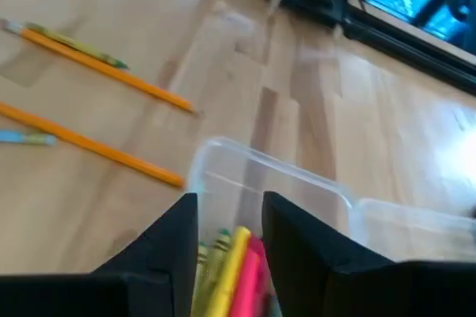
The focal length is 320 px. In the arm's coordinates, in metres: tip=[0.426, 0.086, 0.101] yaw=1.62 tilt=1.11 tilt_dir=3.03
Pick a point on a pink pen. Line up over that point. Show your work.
Pink pen: at (241, 310)
Spot straight below the gripper: (162, 299)
Offset right in the picture ≈ 0.041 m
Offset up in the picture ≈ -0.008 m
Picture right, in the arm's axes = (cos(yaw), sin(yaw)) = (cos(1.62), sin(1.62)) = (-0.049, 0.999)
Picture up, in the arm's axes = (-sin(yaw), cos(yaw)) = (-0.999, -0.049)
Move = offset right * picture right + offset up * picture up = 0.041 * (-0.049, 0.999) + (-0.008) * (-0.999, -0.049) = (0.006, 0.041) m
Goal = tip + move = (0.426, 0.086) + (0.006, 0.041) = (0.432, 0.127) m
Distance to move = sqrt(0.006^2 + 0.041^2) = 0.041 m
Lined up already (within 0.02 m)? 0.041 >= 0.02, so no
